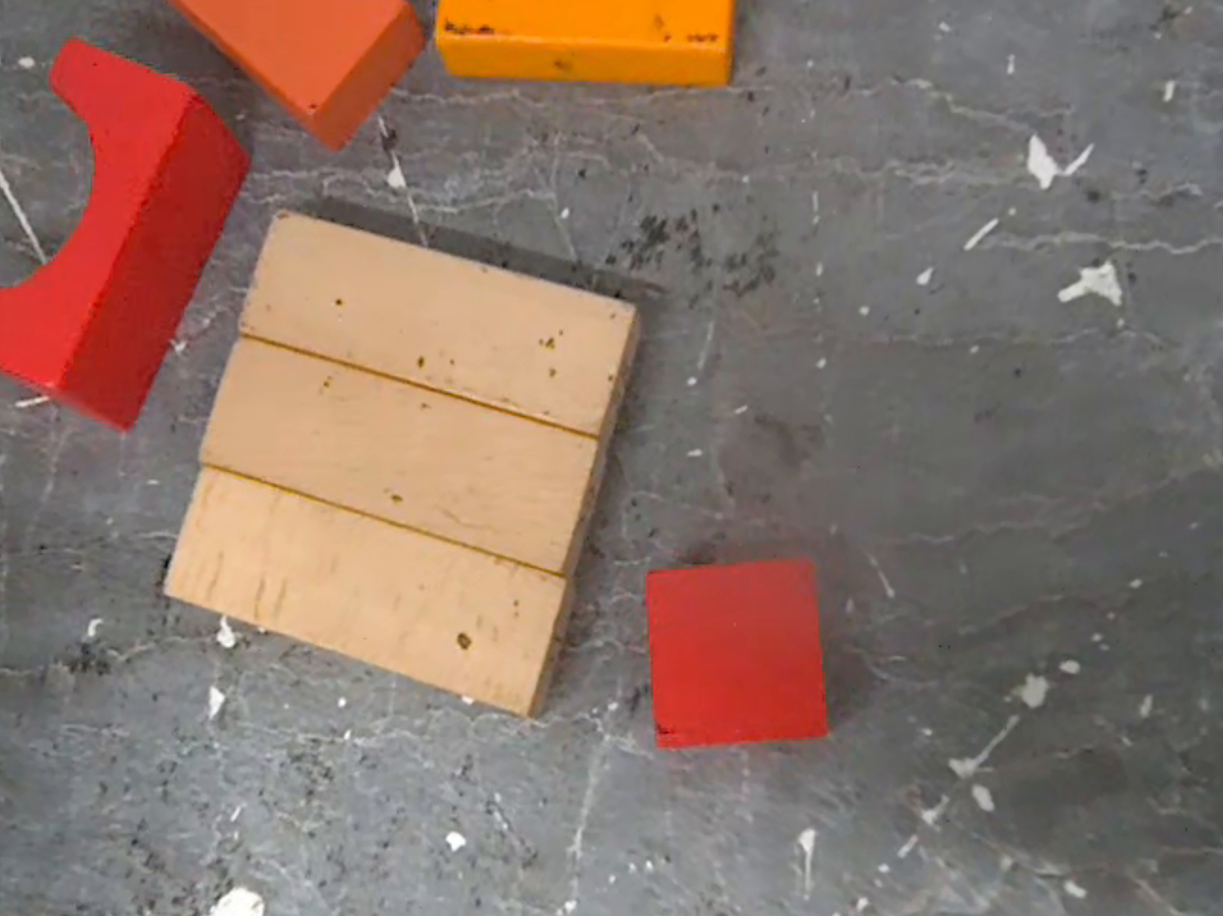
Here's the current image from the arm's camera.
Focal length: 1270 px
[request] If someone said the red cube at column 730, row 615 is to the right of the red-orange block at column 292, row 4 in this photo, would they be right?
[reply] yes
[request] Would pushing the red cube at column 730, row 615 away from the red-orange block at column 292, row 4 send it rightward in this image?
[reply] yes
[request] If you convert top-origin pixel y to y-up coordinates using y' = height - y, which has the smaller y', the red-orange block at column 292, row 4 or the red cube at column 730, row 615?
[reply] the red cube
